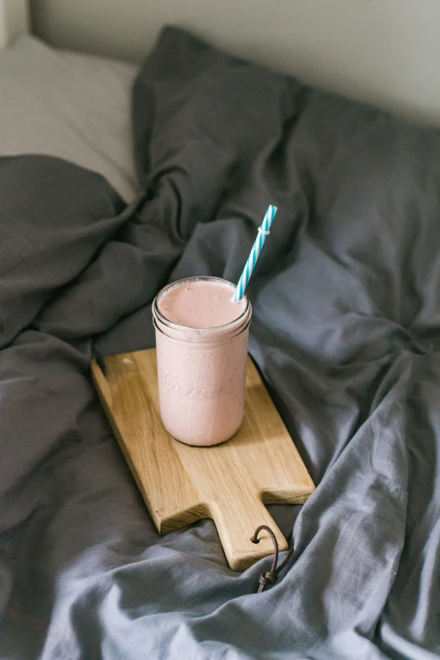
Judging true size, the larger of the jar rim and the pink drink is the pink drink.
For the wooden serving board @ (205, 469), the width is 161 mm.
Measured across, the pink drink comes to 78 mm.
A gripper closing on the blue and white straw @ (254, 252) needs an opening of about 8 mm.
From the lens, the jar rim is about 857 mm away.
